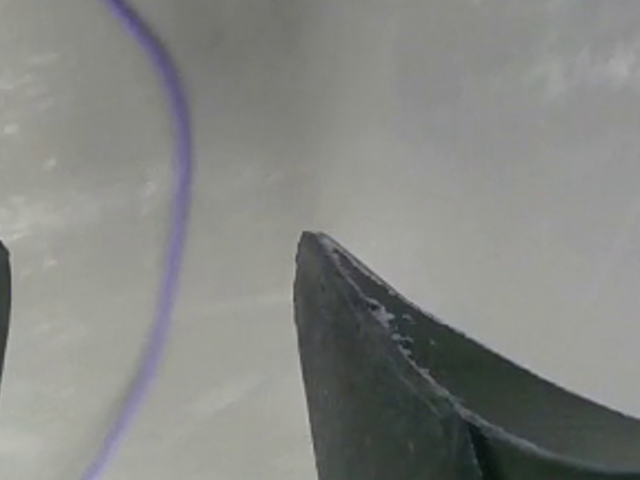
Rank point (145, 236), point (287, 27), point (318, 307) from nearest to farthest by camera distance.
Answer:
point (318, 307)
point (287, 27)
point (145, 236)

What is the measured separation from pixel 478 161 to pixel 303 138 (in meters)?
0.035

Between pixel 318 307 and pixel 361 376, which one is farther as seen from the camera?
pixel 318 307

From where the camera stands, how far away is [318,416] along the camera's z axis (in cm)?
13.3

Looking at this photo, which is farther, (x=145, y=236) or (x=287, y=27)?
(x=145, y=236)

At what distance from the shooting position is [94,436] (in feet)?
0.710

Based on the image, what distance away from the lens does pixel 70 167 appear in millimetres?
182

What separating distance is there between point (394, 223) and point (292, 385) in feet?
0.156

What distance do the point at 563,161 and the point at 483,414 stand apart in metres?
0.108

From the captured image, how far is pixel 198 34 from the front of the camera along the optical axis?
6.59 inches

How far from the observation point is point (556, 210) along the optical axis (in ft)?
0.607

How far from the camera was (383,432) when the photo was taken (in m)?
0.096

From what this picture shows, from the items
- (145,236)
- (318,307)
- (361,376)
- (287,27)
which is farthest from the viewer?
(145,236)

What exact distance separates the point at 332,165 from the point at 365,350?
0.083 metres

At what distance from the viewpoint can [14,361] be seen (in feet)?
0.677

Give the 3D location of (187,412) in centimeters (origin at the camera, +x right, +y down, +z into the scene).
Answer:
(-3.2, 4.1, 21.2)

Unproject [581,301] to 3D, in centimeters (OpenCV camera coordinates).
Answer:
(5.3, 1.2, 19.5)

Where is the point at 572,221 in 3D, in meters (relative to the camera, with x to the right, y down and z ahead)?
(0.050, -0.004, 0.186)

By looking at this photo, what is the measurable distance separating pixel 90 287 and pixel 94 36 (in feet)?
0.195

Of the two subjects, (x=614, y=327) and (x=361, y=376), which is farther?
(x=614, y=327)

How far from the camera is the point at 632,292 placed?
19.4cm

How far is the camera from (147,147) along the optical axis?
0.588ft

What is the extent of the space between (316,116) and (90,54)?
0.048m
